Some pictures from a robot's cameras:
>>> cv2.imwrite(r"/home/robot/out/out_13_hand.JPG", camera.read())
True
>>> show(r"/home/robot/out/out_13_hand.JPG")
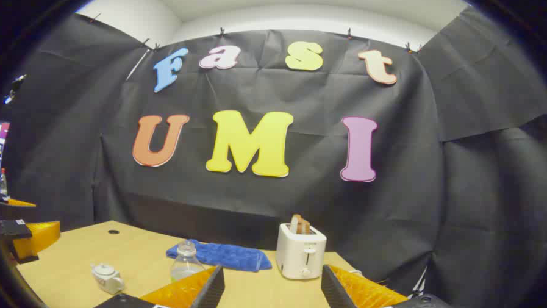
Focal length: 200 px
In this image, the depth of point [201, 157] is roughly 0.858 metres.
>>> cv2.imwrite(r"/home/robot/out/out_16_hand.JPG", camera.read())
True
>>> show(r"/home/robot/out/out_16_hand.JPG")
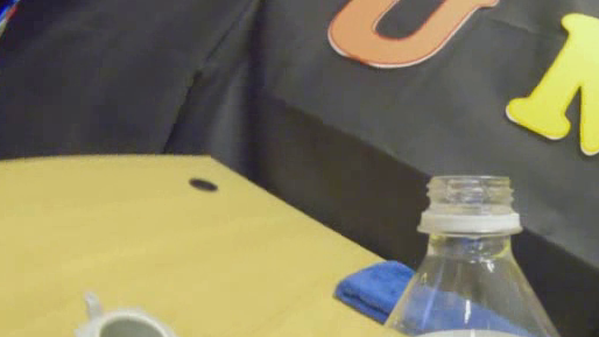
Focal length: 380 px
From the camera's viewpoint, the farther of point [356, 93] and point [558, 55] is point [356, 93].
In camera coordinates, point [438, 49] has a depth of 0.710 metres.
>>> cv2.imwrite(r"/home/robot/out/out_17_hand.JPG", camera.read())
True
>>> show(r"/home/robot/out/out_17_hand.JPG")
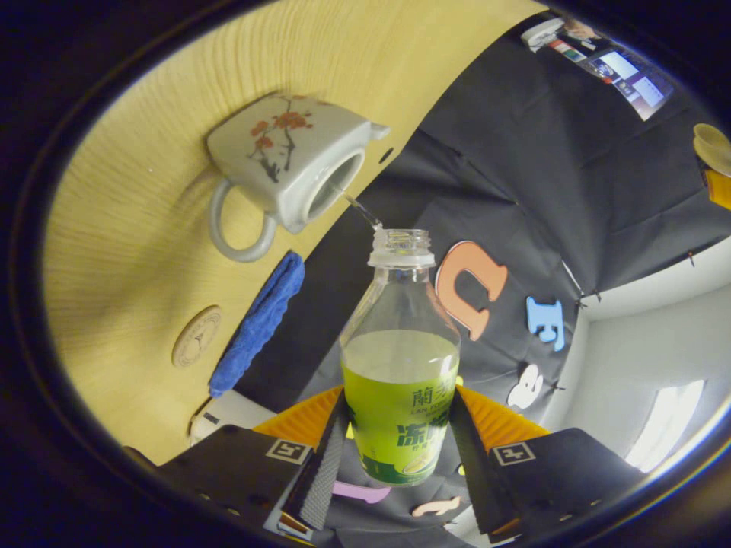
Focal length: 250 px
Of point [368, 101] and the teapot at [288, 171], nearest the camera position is the teapot at [288, 171].
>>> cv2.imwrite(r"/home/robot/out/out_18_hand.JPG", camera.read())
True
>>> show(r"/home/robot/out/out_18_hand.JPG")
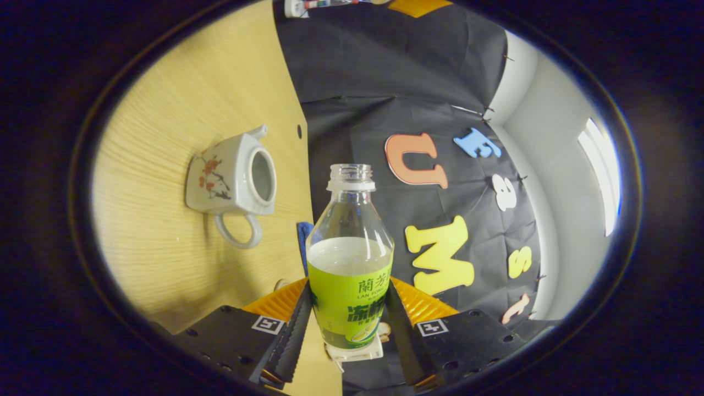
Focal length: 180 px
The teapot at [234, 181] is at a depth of 0.099 metres.
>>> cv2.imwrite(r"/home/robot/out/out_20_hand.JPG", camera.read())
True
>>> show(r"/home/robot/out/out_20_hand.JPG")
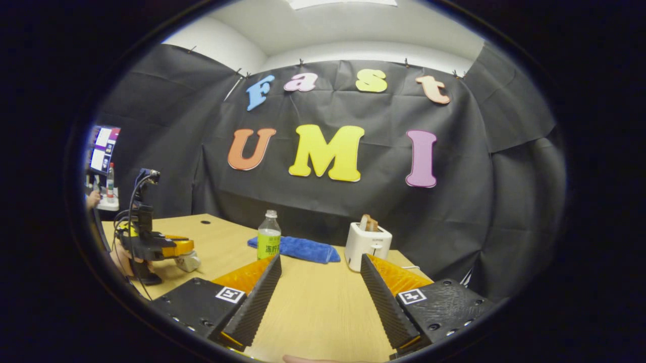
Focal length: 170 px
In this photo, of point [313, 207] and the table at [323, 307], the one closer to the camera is the table at [323, 307].
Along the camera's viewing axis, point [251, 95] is 1.055 metres out.
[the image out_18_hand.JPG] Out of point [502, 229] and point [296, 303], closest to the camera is point [296, 303].
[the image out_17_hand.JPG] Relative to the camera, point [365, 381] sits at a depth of 0.101 metres.
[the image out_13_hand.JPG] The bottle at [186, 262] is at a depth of 0.243 metres.
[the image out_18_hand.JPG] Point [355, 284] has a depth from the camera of 0.099 metres.
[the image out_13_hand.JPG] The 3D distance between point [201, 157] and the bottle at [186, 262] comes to 0.667 metres.
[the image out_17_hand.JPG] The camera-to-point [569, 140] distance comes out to 0.534 metres.
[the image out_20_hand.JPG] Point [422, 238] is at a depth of 0.610 metres.
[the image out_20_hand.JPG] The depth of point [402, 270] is 0.103 metres.
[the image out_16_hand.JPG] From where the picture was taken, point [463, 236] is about 0.100 metres away.
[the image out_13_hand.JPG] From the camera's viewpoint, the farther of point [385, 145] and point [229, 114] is point [229, 114].
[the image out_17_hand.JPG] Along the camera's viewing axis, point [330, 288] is 0.670 metres out.
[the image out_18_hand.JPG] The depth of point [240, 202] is 0.101 metres.
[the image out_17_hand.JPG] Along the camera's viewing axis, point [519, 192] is 0.848 metres out.
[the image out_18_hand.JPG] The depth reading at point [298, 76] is 0.683 metres.
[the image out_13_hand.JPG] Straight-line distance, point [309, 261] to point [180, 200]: 0.639 metres.
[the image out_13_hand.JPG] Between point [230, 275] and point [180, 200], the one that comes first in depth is point [230, 275].
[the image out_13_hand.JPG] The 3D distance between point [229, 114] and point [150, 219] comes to 0.719 metres.
